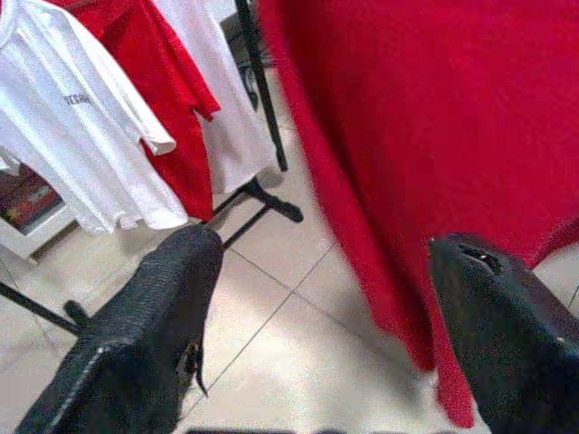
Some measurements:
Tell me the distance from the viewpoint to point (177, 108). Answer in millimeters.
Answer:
738 mm or so.
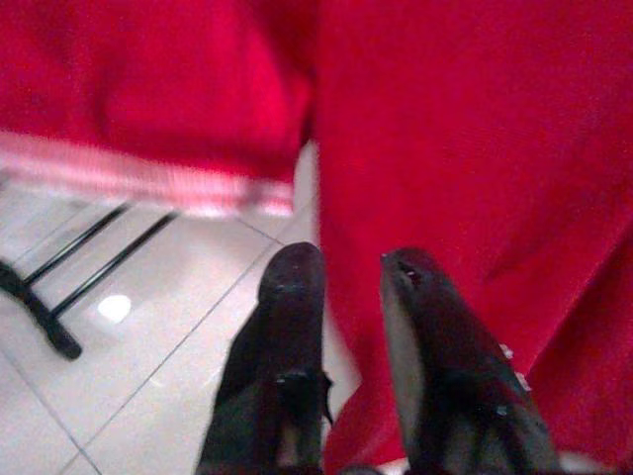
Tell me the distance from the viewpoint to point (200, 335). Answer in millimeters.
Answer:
782 mm or so.
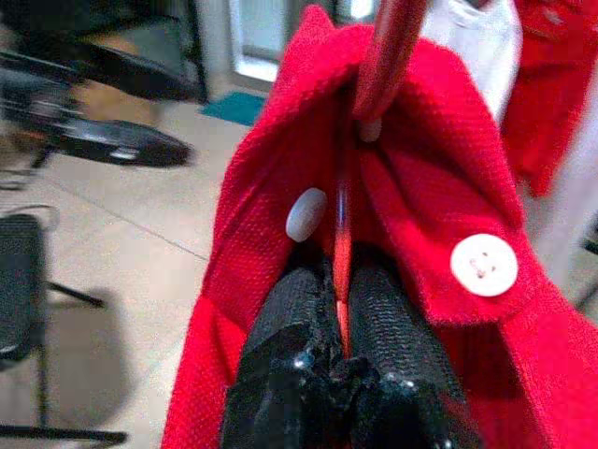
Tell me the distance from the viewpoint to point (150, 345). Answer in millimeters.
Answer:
940 mm or so.
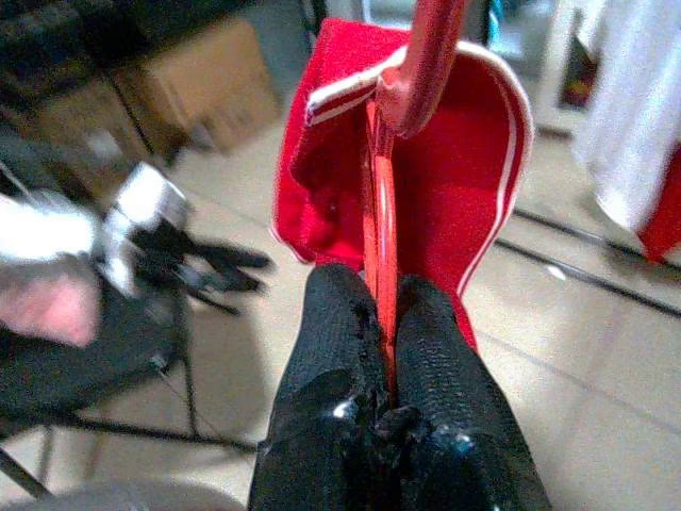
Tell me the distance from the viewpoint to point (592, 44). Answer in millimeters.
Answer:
848 mm or so.
